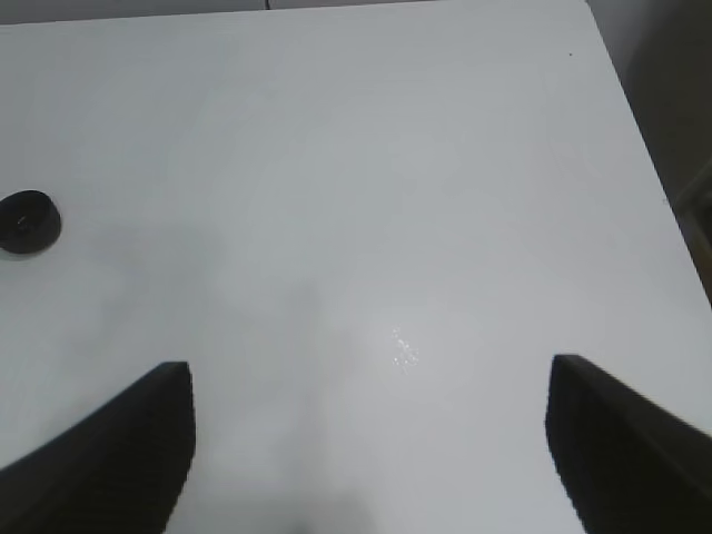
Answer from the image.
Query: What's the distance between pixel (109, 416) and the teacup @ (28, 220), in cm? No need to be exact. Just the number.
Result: 39
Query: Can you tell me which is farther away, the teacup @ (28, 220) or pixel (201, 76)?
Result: pixel (201, 76)
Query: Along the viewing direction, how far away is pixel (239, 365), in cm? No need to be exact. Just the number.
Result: 37
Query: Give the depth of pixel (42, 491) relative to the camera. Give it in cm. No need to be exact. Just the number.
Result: 7
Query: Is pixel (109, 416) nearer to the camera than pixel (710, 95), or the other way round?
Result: pixel (109, 416)
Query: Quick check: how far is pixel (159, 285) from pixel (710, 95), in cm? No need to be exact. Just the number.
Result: 67
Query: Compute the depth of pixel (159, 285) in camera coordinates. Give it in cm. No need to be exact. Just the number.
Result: 41
